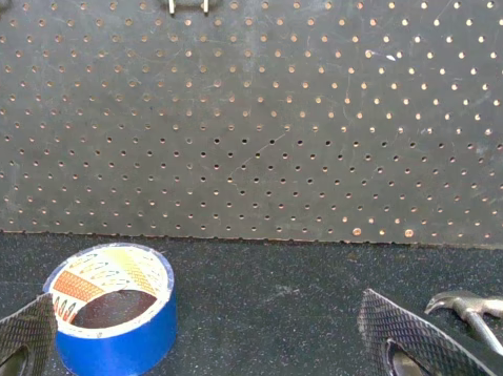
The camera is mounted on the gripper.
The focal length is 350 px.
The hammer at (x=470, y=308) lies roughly 264mm from the fingertips.
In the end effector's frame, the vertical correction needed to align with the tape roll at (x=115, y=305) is 146mm down.
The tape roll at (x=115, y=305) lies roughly 213mm from the fingertips.
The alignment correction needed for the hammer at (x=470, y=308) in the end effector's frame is 198mm right and 129mm down.
